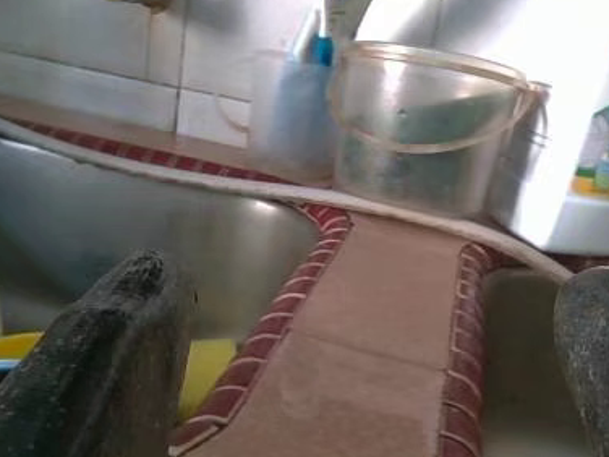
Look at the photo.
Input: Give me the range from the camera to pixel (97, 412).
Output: 6.2 cm
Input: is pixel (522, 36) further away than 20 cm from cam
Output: yes
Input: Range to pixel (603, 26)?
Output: 35.5 cm
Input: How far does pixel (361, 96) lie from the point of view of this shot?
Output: 38.6 cm
